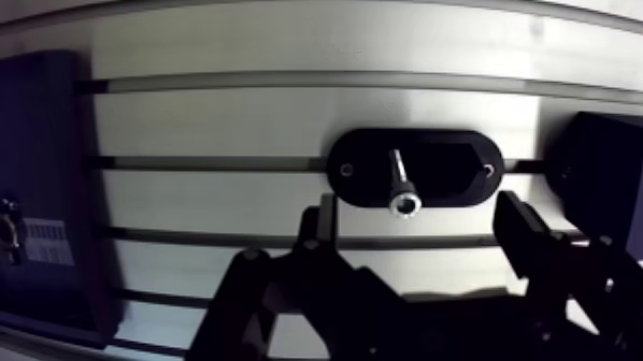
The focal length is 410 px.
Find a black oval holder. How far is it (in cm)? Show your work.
Location: (453, 157)
Edges: (326, 168), (503, 168)
Size in the image = 503 - 326 = 177 px
Real size ≈ 10.4 cm
Distance = focal length × real size / size in the image = 410 × 10.4 / 177 = 24.1 cm
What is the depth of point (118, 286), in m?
0.260
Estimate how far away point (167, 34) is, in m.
0.220
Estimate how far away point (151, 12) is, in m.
0.216
